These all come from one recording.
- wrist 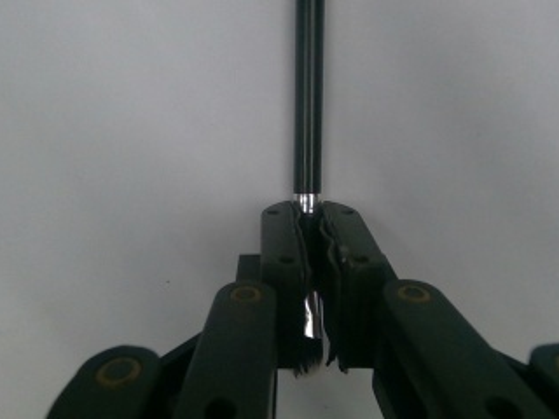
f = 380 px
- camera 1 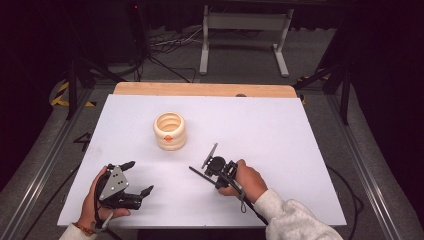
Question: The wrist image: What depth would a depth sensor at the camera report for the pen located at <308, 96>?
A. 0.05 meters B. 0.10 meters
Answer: B

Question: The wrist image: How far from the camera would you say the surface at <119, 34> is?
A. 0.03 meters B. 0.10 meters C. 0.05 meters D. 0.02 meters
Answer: B

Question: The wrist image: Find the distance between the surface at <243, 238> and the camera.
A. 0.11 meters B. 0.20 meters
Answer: A

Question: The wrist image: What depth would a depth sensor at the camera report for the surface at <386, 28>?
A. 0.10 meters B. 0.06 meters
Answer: A

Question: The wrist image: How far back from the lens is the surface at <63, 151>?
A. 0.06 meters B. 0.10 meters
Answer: B

